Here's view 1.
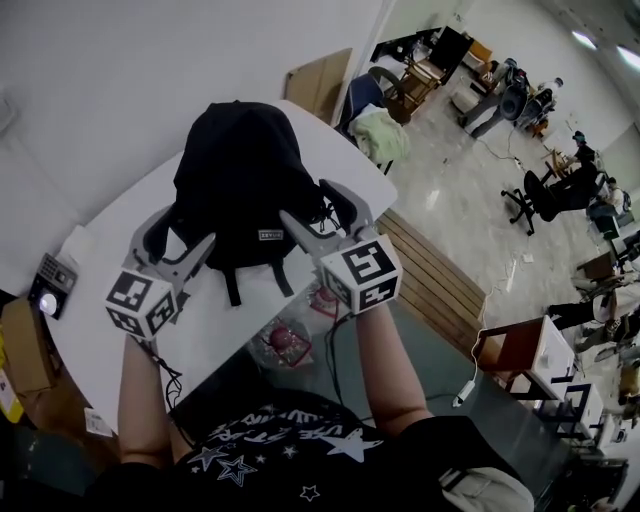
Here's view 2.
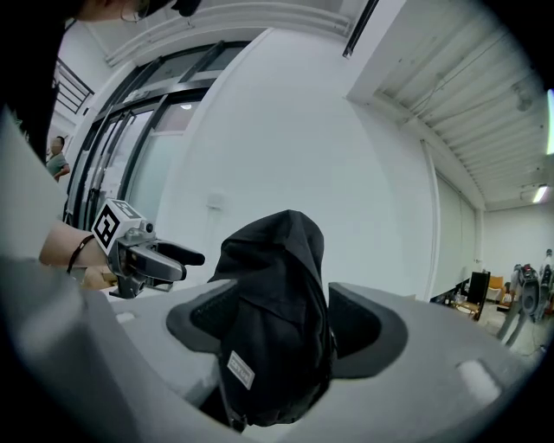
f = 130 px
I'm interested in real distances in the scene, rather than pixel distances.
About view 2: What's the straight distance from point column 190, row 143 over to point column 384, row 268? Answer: 160.0 centimeters.
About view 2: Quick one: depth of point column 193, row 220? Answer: 68.3 centimeters.
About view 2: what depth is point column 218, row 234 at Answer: 68.8 centimeters.
